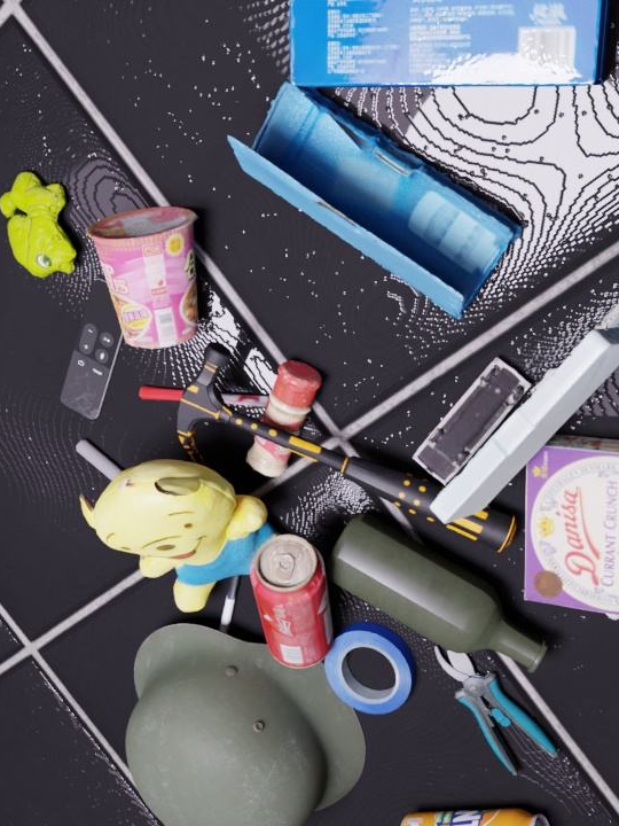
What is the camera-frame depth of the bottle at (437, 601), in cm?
95.8
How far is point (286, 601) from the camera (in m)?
0.948
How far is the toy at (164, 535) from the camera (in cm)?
98.4
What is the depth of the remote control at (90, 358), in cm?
105.1
